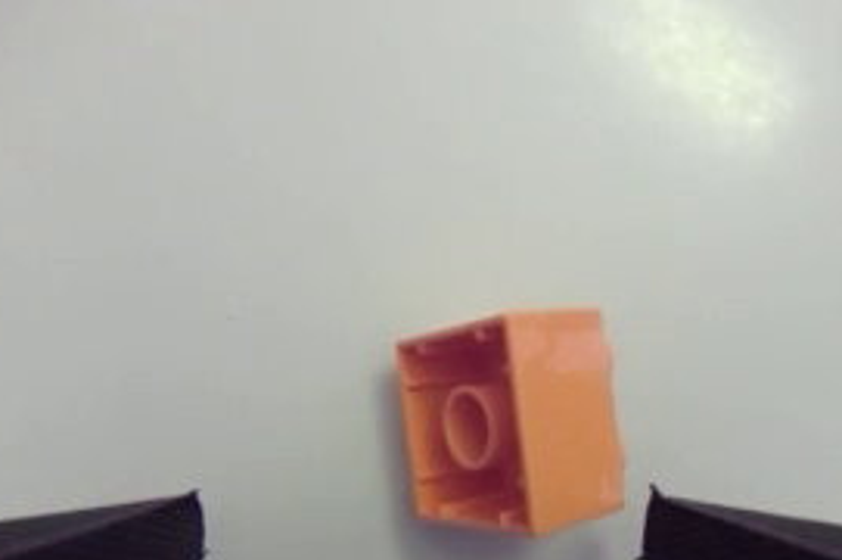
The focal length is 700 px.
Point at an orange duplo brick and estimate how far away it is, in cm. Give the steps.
Position in the image: (507, 402)
Endpoints: (499, 320), (524, 533)
Size in the image = sqrt((524 - 499)^2 + (533 - 320)^2) = 214 px
Physical size: about 3.1 cm
Distance = focal length * physical size / size in the image = 700 * 3.1 / 214 = 10.1 cm
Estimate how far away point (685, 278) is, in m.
0.130
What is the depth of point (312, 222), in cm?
13.4
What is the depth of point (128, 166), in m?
0.136
